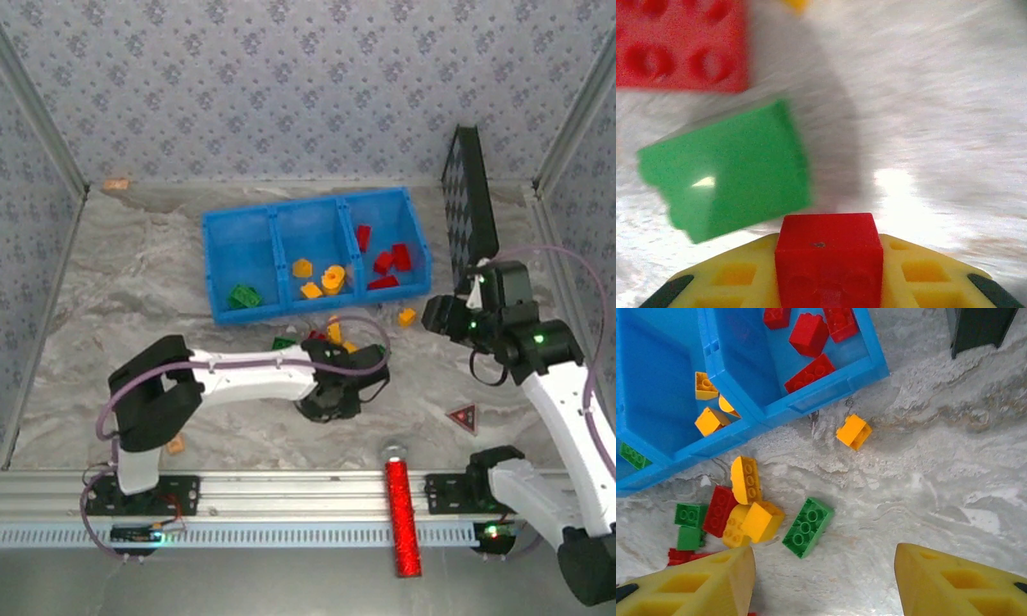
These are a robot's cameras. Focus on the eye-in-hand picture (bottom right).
What lateral offset separates the green brick at pixel x=807, y=527 from the gripper's fingertips (millimetres)? Roughly is fine. Tell me briefly.
18 mm to the left or so.

Work out how far left or right the orange brick at pixel x=853, y=431 is from the claw. Answer in millimetres. Roughly is fine. Tell me briefly.
Best guess: 32 mm to the right.

How far must you still advance to be level with the green brick at pixel x=807, y=527 (millimetres)? Roughly is fine. Tell me briefly.
163 mm ahead.

The orange brick at pixel x=853, y=431: how far in front of the fingers, along the direction the hand points (millimetres)? Roughly is fine. Tell me briefly.
186 mm ahead.

